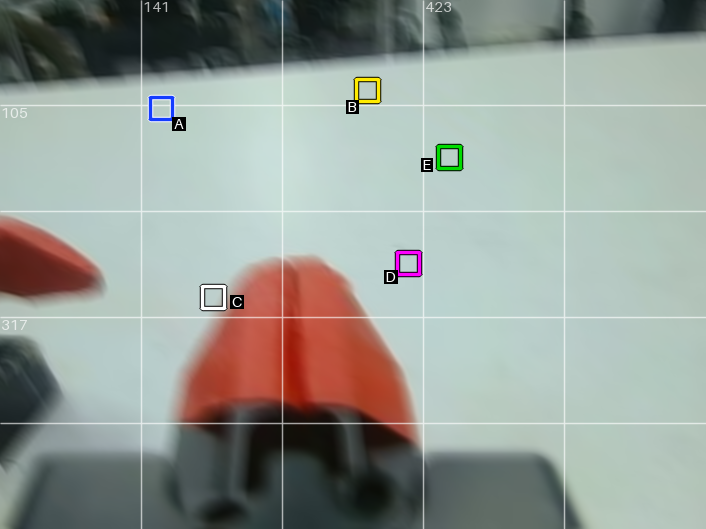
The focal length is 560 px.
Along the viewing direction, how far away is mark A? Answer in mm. 568
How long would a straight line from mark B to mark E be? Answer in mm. 207
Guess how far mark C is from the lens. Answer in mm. 251
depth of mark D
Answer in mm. 267
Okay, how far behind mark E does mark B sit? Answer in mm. 176
